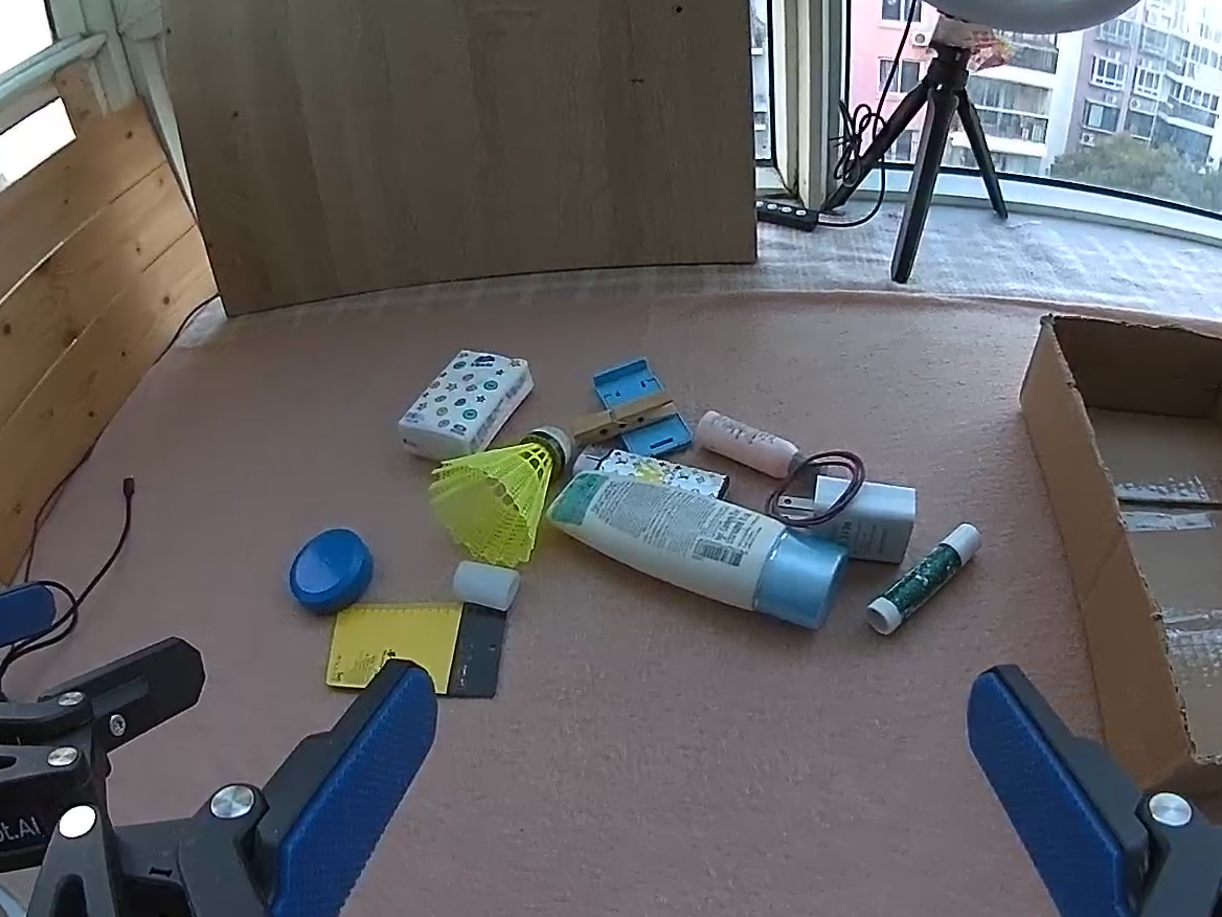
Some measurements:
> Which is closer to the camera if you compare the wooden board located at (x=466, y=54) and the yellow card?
The yellow card.
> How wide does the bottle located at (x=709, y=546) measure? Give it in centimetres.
4.3 cm.
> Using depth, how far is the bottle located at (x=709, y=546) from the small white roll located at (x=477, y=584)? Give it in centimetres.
11.2 cm.
